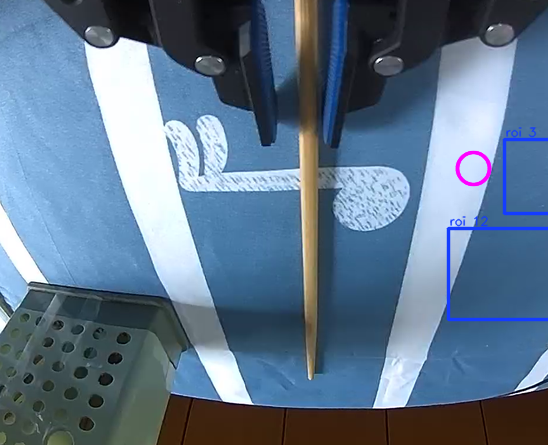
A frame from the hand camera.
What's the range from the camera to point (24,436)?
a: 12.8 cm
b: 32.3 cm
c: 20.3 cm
a: 12.8 cm
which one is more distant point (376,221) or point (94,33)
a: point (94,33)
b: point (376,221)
b: point (376,221)
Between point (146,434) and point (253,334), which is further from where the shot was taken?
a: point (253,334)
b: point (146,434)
a: point (253,334)
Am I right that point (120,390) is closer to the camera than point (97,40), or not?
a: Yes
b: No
b: No
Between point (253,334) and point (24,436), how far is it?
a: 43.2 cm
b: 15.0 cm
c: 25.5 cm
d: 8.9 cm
b: 15.0 cm
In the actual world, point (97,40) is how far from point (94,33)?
0.2 cm
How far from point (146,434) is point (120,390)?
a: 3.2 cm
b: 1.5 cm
a: 3.2 cm
